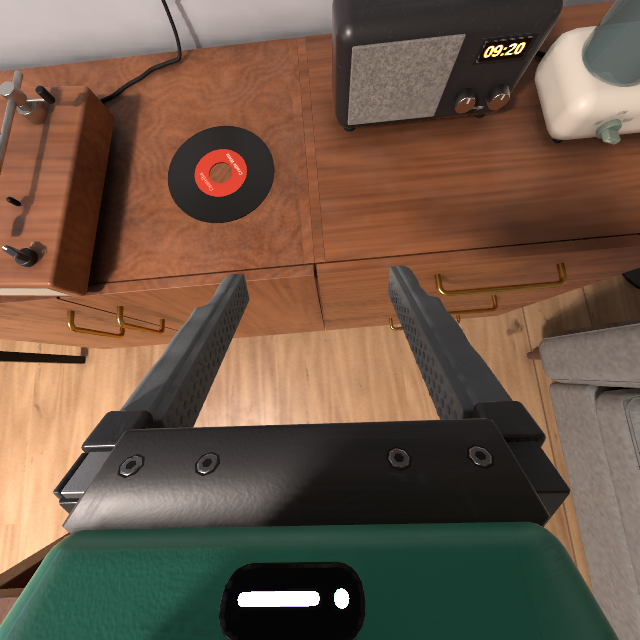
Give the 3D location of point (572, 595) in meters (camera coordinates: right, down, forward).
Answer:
(0.033, 0.036, 0.038)

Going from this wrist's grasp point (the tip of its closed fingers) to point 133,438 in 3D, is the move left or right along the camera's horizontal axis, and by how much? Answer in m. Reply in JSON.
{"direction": "left", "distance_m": 0.039}

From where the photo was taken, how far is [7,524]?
42.18 inches

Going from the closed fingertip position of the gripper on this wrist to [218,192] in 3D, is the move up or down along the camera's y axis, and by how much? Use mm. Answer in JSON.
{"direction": "up", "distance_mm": 182}

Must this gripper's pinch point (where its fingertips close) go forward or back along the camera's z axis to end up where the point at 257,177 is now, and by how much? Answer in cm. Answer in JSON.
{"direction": "forward", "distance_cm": 29.9}

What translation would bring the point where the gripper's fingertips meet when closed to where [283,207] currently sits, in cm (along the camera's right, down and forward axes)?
(-5.6, -15.6, 29.0)

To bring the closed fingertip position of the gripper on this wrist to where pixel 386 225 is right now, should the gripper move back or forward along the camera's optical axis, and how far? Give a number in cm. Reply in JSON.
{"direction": "forward", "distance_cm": 27.7}

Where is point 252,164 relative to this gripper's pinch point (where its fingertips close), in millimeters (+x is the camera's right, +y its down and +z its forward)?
(-108, -231, 303)

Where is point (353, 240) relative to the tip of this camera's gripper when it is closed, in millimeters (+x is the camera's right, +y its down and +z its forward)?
(52, -100, 275)

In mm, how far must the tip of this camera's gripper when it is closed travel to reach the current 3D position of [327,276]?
284

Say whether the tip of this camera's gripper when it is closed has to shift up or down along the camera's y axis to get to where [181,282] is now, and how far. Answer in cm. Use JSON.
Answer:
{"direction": "up", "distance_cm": 3.6}

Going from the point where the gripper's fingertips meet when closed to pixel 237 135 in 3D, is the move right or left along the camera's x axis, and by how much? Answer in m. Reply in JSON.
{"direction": "left", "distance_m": 0.135}

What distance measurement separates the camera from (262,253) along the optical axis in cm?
44.4

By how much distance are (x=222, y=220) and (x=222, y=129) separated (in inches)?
6.48

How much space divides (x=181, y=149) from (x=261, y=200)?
16.8 centimetres

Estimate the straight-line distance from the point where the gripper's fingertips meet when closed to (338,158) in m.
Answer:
0.385

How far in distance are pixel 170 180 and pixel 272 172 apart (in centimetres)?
16.7

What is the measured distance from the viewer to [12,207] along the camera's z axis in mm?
397

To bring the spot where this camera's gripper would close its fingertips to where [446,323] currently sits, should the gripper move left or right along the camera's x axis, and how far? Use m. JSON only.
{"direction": "right", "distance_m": 0.049}

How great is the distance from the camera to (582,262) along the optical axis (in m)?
0.480
